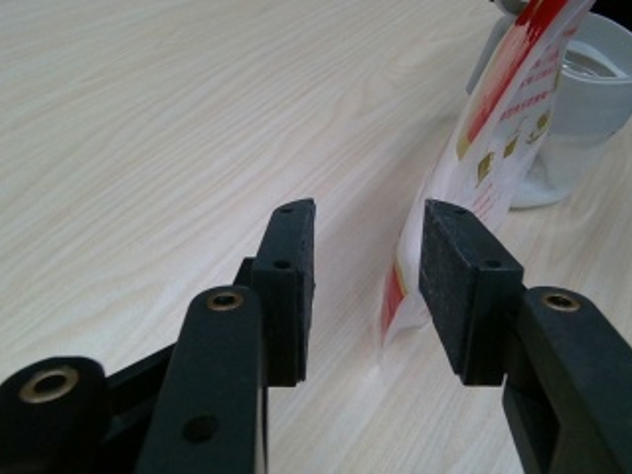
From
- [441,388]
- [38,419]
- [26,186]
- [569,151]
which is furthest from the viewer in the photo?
[26,186]

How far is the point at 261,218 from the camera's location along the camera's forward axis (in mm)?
271

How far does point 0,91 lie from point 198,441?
37.6 centimetres

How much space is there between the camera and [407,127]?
1.112ft

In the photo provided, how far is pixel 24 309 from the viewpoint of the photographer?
0.736 ft

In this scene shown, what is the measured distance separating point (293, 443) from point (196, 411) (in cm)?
15.4

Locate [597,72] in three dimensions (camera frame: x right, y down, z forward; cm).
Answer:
(17.8, -10.4, 25.9)

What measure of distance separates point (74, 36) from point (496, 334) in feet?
1.42

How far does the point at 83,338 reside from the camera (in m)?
0.22

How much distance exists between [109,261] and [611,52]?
0.32m

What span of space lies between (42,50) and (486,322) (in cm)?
42.1

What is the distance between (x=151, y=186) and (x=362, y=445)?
0.20 meters

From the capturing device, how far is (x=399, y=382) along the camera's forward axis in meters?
0.21

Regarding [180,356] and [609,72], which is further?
[609,72]

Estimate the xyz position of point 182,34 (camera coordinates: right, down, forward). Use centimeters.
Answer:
(-12.1, -18.5, 39.8)

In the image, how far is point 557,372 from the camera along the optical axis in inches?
2.36

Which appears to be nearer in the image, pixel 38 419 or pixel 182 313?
pixel 38 419

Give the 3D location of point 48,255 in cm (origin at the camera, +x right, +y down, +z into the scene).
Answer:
(-14.7, 1.0, 24.4)

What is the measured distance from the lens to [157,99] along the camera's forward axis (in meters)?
0.34

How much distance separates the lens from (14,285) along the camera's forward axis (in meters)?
0.23

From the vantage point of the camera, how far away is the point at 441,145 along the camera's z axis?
32.8cm

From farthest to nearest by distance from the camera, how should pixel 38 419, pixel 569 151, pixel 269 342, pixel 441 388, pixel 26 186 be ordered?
pixel 26 186, pixel 569 151, pixel 441 388, pixel 269 342, pixel 38 419

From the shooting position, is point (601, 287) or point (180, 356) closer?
point (180, 356)
